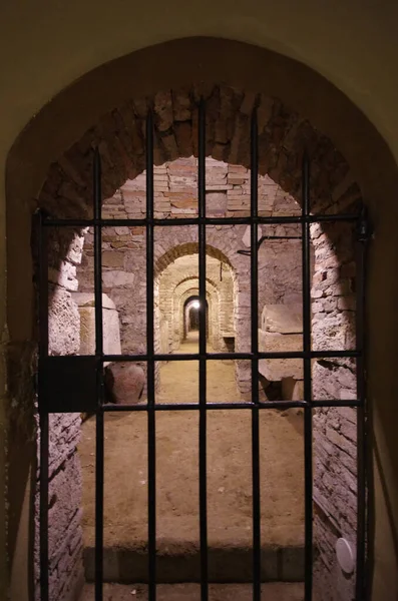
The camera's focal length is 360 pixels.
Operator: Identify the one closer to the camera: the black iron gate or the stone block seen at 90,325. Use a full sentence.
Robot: When the black iron gate and the stone block seen at 90,325 are compared by distance to the camera, the closer is the black iron gate.
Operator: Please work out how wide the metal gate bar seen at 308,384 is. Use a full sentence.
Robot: A grasp on the metal gate bar seen at 308,384 requires a jaw opening of about 1.7 cm.
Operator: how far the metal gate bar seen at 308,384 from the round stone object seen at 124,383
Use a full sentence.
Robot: As the crow flies, the metal gate bar seen at 308,384 to the round stone object seen at 124,383 is 260.9 cm.
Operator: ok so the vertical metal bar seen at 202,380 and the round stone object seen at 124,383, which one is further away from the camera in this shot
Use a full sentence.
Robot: When the vertical metal bar seen at 202,380 and the round stone object seen at 124,383 are compared by camera distance, the farther is the round stone object.
